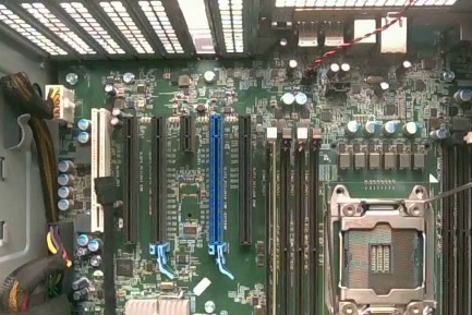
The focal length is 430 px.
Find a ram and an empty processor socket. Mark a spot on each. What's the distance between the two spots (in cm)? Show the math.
Ram: pixel (271, 237), depth ≈ 30.7 cm
Empty processor socket: pixel (377, 252), depth ≈ 30.4 cm
Difference across the image ≈ 7.6 cm
Depth difference = 30.7 − 30.4 = 0.3 cm
Straight-line distance = √(difference across the image² + depth difference²) = √(7.6² + 0.3²) = 7.6 cm
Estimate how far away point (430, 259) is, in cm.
30.5
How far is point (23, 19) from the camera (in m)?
0.236
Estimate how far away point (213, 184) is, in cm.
30.3
